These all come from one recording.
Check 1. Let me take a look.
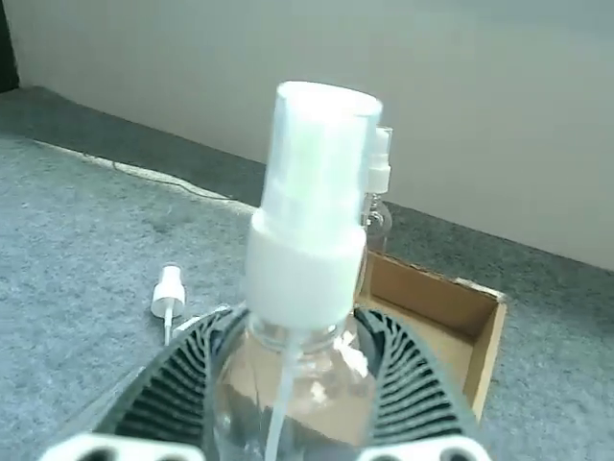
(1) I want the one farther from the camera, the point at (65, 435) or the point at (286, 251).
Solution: The point at (65, 435)
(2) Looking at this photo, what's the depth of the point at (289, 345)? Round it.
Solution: 10 cm
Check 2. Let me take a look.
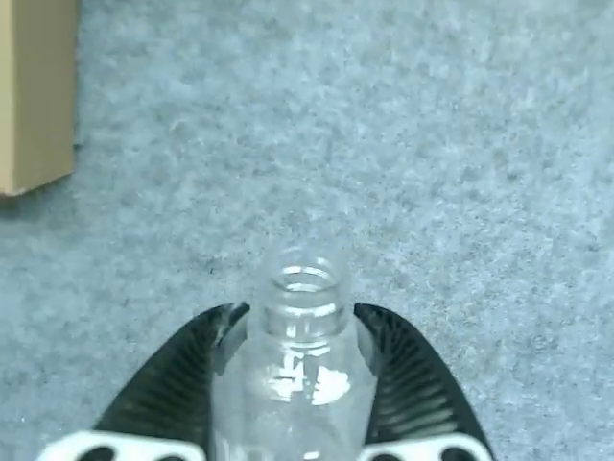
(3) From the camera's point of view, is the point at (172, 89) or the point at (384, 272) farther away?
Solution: The point at (384, 272)
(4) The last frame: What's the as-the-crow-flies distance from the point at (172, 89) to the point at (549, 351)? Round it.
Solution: 19 cm
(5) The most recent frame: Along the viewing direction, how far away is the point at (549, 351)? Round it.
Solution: 20 cm
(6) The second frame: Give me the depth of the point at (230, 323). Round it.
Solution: 11 cm
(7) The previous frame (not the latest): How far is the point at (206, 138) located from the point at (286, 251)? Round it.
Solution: 50 cm
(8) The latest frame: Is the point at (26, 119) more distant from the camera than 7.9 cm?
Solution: Yes
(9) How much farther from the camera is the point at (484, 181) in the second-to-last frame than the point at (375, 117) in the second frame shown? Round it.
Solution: 27 cm
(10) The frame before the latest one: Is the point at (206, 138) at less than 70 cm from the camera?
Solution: Yes
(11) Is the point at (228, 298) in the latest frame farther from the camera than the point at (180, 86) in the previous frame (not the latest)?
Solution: No
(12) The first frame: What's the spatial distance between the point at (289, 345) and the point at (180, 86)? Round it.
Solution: 51 cm
